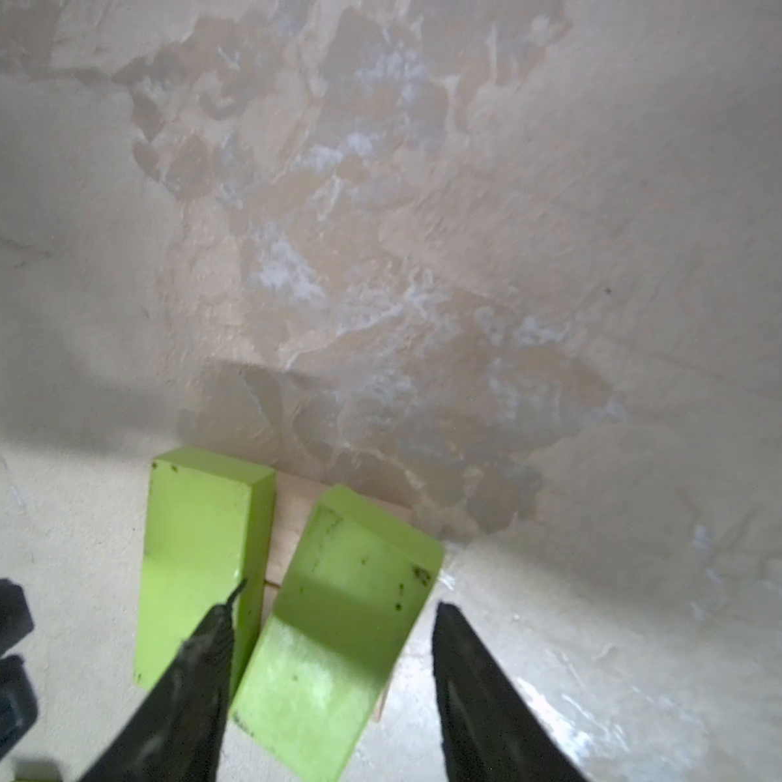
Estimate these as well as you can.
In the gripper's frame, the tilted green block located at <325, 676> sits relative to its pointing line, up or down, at 1.3 cm down.
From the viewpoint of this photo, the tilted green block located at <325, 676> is 10.0 cm away.
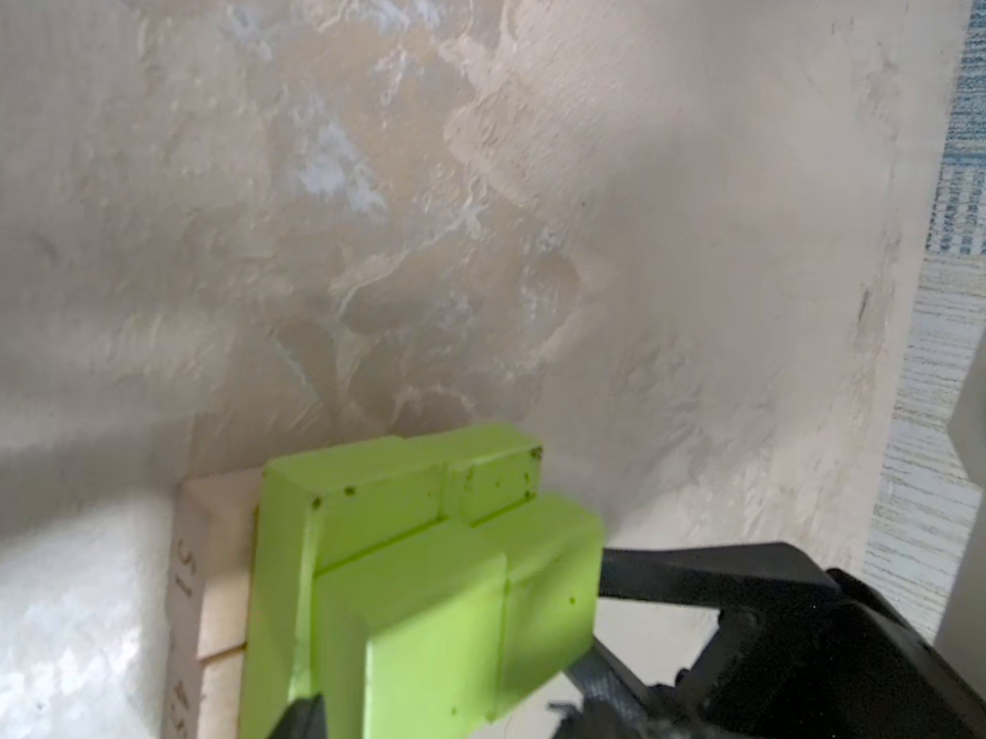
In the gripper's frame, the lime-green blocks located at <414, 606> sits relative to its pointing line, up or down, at 0.2 cm up.
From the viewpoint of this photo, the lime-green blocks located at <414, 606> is 10.2 cm away.
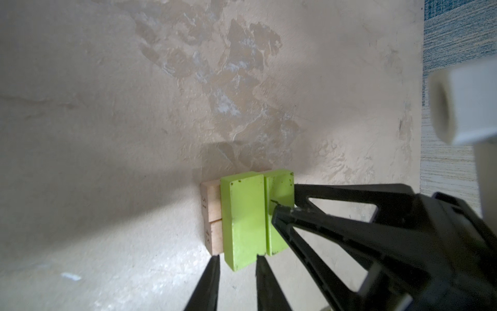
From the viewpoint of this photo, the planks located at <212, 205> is 12.6 cm away.
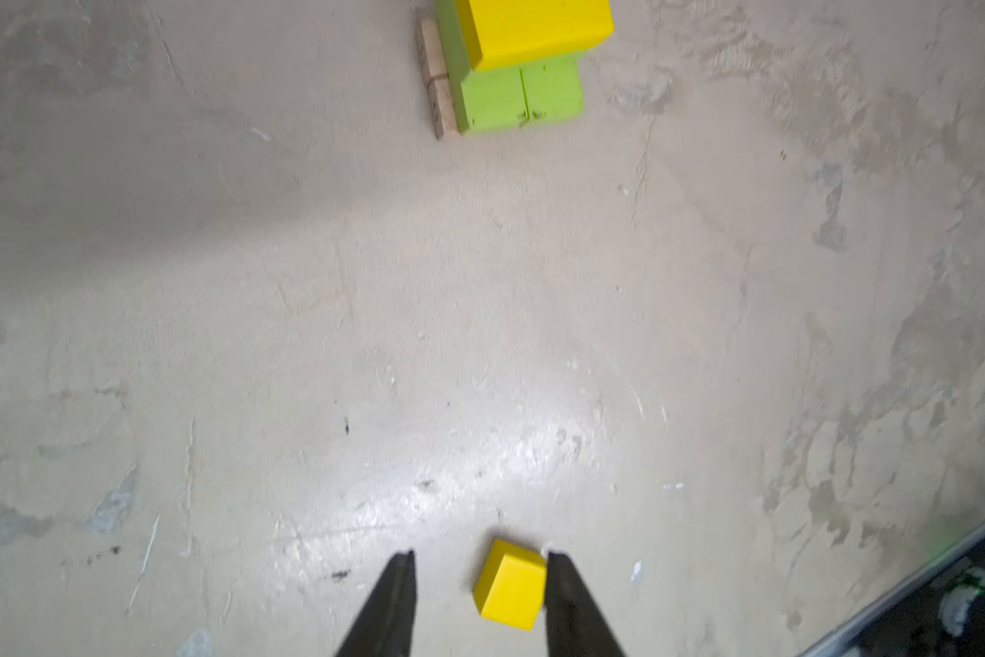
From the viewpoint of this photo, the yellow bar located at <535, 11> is 18.5 cm away.
